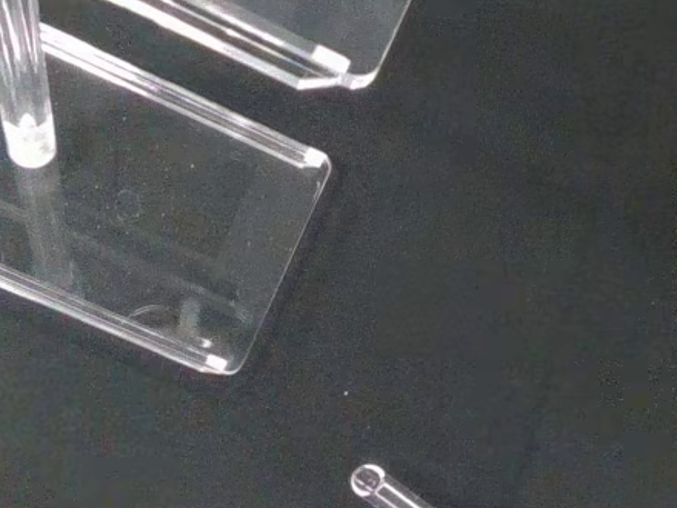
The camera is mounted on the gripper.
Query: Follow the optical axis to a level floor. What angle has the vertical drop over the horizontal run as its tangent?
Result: About 66 deg
